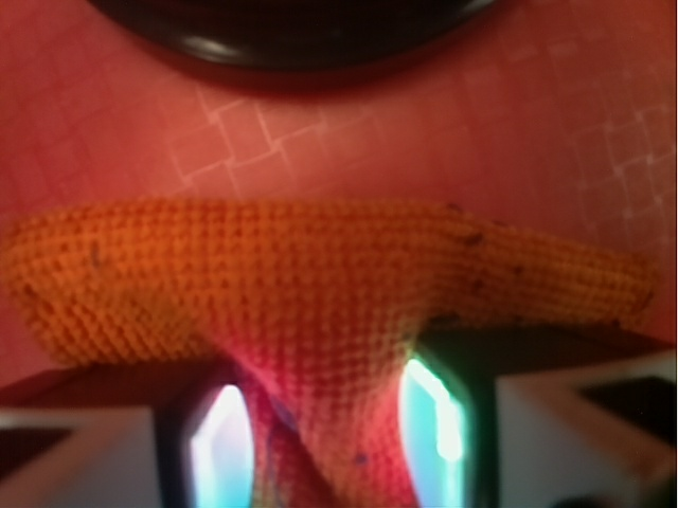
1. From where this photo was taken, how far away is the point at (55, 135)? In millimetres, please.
66 mm
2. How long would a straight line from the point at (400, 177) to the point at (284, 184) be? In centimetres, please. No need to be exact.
2 cm
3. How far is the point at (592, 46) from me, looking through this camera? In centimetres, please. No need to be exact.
6 cm
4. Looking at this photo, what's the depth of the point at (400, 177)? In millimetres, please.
65 mm
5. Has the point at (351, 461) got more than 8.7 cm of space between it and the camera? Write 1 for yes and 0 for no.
0
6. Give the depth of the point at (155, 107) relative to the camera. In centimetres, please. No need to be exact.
6 cm
